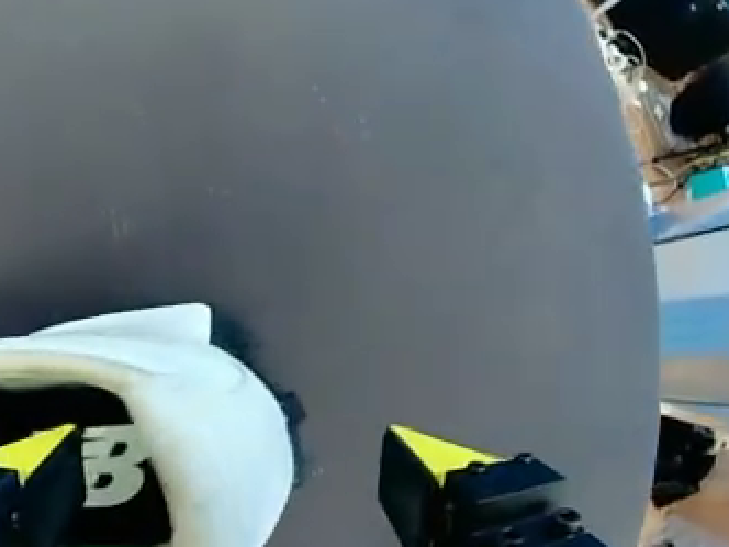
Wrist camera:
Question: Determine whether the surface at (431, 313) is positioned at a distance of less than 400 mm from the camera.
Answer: Yes

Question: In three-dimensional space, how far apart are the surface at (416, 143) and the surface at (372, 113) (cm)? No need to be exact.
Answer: 3 cm

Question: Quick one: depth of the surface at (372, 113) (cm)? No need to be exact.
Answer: 22 cm

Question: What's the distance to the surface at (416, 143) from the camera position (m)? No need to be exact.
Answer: 0.23 m

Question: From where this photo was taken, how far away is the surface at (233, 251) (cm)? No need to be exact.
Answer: 19 cm

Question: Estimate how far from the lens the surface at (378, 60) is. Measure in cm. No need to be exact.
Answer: 23 cm

